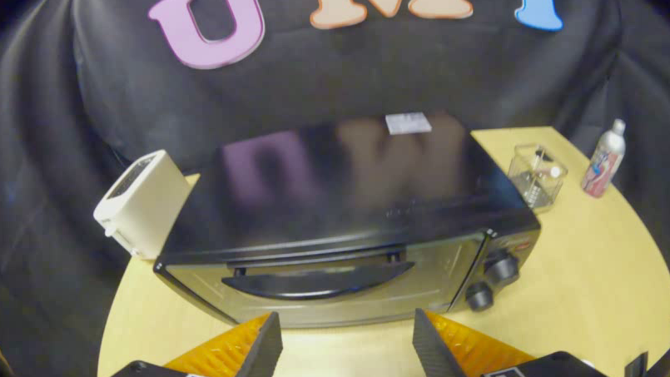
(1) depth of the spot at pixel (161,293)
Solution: about 384 mm
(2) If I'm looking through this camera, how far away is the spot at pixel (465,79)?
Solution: about 556 mm
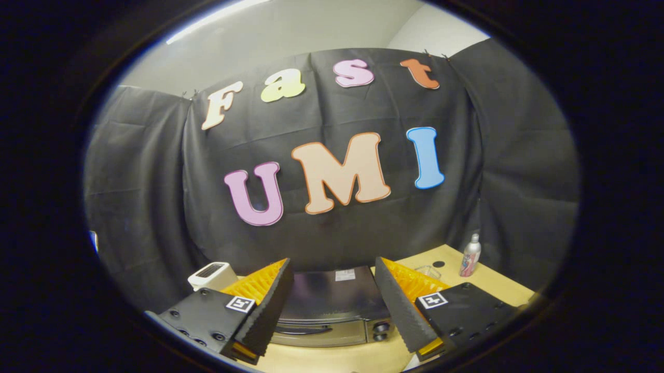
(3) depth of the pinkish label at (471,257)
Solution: about 399 mm
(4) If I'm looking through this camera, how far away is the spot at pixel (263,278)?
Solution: about 100 mm
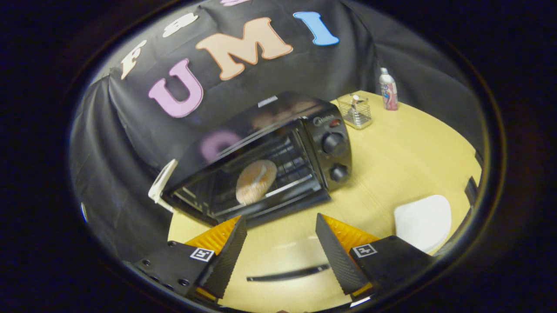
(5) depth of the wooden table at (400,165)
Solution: about 251 mm
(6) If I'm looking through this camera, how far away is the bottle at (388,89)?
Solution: about 331 mm
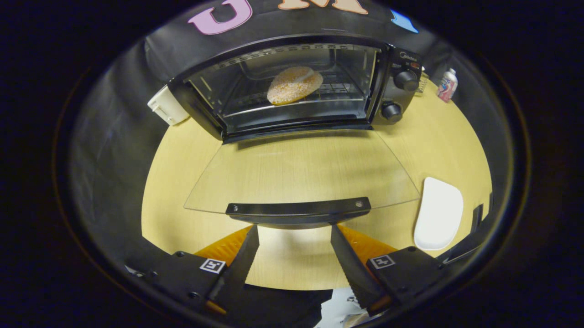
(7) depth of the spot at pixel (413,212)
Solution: about 182 mm
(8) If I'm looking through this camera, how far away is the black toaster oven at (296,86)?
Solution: about 176 mm
